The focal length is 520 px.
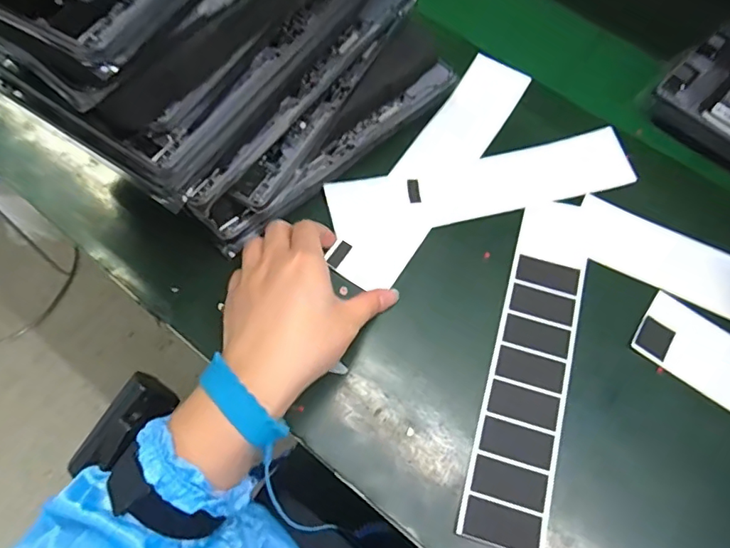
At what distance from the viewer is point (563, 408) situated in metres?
0.364

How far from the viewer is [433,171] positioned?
1.481 feet

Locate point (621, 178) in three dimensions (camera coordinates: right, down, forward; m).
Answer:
(0.226, -0.083, 0.445)

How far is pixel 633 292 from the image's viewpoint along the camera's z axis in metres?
0.399

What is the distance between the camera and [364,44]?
41.8cm

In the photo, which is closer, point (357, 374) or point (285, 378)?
point (285, 378)

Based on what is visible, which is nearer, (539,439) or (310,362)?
(310,362)

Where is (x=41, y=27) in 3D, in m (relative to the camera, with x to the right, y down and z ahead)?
(-0.138, -0.106, 0.232)

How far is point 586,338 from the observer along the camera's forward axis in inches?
15.14

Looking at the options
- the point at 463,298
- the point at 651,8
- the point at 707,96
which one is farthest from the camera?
the point at 651,8

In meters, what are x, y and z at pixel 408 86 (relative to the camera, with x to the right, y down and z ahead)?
(0.038, -0.164, 0.454)

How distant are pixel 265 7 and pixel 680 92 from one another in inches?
15.45

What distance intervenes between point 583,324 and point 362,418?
18.2 centimetres

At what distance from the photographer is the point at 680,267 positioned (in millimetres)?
407

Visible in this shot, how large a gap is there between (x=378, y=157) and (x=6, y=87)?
266 mm

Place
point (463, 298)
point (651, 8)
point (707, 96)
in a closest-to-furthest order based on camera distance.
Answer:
point (463, 298) → point (707, 96) → point (651, 8)

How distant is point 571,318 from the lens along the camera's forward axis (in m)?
0.392

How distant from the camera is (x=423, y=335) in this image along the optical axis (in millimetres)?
389

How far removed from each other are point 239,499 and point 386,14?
37.6cm

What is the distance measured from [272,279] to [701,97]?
43.0 centimetres

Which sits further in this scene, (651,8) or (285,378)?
(651,8)

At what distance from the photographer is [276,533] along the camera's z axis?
44.5 cm

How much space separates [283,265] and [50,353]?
3.346 feet
